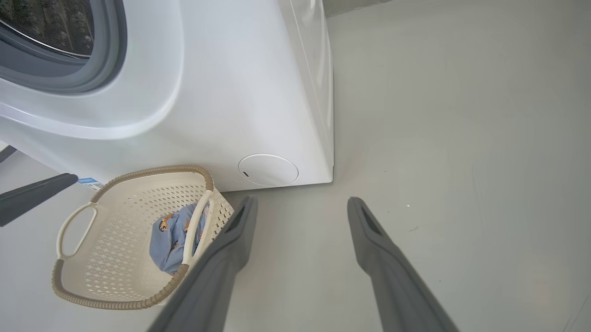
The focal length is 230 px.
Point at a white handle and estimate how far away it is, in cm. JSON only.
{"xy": [62, 256], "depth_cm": 35.8}
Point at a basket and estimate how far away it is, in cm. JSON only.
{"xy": [109, 277], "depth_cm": 41.2}
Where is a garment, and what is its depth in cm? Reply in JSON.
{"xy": [169, 227], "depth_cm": 46.0}
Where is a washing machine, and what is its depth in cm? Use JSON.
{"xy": [150, 83], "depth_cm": 28.1}
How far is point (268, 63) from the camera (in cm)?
23.0
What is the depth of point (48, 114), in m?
0.346
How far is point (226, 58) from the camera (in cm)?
22.9
